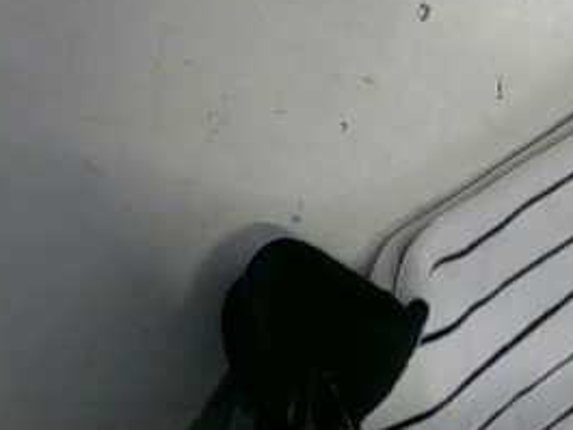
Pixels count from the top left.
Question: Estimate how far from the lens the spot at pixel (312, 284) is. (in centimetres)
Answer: It's roughly 14.2 cm from the lens.

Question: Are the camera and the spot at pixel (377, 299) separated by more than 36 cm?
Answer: no

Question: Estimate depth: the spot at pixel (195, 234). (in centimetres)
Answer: 13.4 cm, roughly.

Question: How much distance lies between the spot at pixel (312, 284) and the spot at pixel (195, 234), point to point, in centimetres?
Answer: Approximately 2.2 cm.

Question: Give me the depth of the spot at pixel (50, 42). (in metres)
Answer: 0.111 m, roughly.

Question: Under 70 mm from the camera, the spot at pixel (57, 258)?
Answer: no

